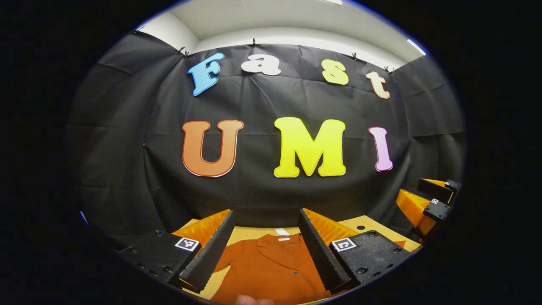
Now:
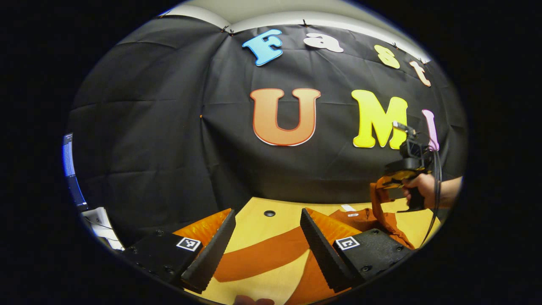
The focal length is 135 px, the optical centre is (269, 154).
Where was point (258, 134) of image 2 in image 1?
[186, 165]
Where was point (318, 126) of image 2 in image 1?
[238, 158]
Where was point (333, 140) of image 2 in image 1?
[254, 171]
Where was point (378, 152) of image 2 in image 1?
[304, 180]
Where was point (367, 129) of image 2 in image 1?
[289, 159]
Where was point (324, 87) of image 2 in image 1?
[248, 117]
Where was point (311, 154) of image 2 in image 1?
[231, 185]
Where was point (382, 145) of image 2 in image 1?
[309, 173]
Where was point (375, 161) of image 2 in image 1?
[301, 189]
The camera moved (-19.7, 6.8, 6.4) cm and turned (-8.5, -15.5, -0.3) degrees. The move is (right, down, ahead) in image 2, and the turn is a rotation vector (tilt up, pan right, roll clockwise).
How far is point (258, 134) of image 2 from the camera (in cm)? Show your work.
In image 1: (186, 165)
Lens distortion: too large to triangulate
Depth by eye ≈ 63.3 cm
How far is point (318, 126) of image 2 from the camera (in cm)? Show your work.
In image 1: (238, 158)
Lens distortion: too large to triangulate
Depth by eye ≈ 57.0 cm
